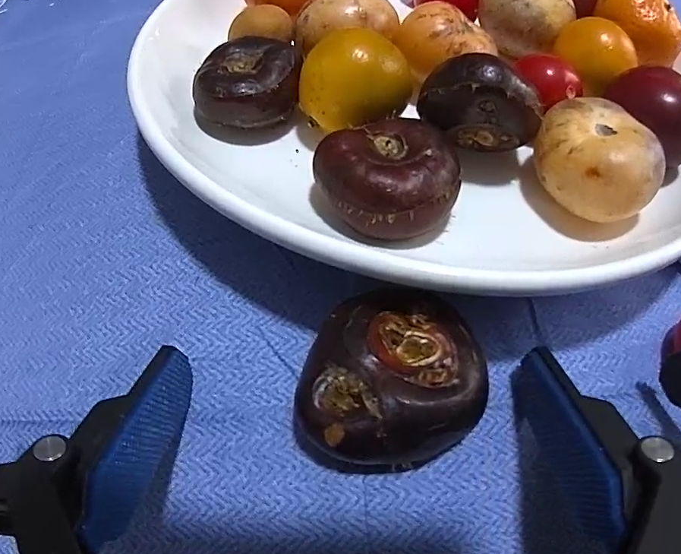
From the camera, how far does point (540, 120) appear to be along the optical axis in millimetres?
129

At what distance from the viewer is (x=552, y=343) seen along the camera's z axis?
125 mm

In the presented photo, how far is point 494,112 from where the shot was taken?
0.13 metres

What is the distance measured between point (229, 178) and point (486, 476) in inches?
4.44

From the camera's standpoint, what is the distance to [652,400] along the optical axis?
11.4 centimetres

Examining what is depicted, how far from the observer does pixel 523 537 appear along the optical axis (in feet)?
0.32

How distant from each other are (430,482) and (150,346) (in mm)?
85

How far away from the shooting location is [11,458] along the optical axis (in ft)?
0.35

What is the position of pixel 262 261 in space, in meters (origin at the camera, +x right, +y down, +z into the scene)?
(-0.024, -0.005, 0.142)

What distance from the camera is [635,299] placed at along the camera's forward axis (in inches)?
5.20

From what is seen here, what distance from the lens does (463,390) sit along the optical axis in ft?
0.32

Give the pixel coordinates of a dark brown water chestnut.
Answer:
(389,377)

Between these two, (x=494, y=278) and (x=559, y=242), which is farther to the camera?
(x=559, y=242)

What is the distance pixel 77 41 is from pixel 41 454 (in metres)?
0.26

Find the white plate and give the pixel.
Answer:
(225, 171)

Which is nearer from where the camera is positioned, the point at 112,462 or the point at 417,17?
the point at 112,462

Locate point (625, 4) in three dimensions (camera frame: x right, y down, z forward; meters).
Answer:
(0.127, -0.118, 0.152)

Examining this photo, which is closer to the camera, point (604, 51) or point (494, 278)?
point (494, 278)
